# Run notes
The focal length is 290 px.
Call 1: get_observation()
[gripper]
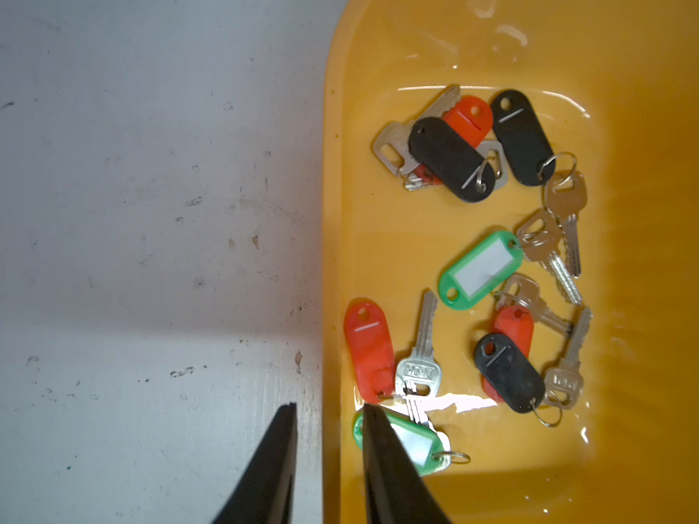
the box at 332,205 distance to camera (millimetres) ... 87
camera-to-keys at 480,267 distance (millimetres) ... 160
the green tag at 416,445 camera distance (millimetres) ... 157
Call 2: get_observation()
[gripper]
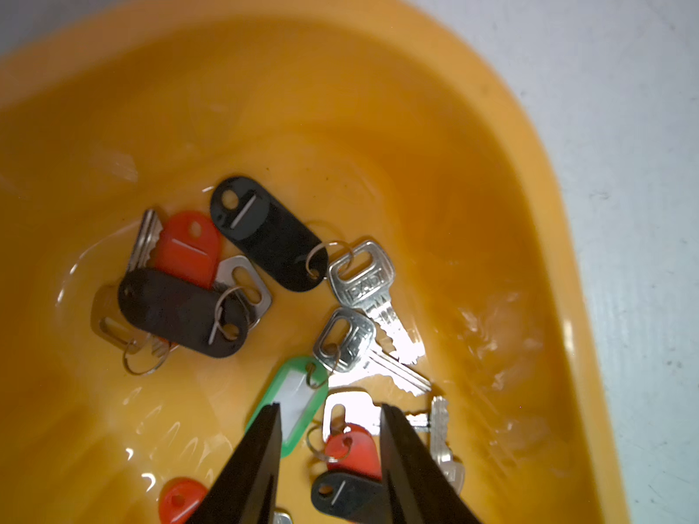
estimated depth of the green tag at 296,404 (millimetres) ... 120
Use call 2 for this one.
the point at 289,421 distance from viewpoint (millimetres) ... 121
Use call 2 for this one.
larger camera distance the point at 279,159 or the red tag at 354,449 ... red tag at 354,449
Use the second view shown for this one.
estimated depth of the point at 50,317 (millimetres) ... 102
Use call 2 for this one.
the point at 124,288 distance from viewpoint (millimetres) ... 100
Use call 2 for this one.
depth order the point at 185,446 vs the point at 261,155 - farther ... point at 185,446
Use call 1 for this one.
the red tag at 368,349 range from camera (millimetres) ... 150
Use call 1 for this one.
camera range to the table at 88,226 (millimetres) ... 135
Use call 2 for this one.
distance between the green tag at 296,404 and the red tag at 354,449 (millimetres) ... 32
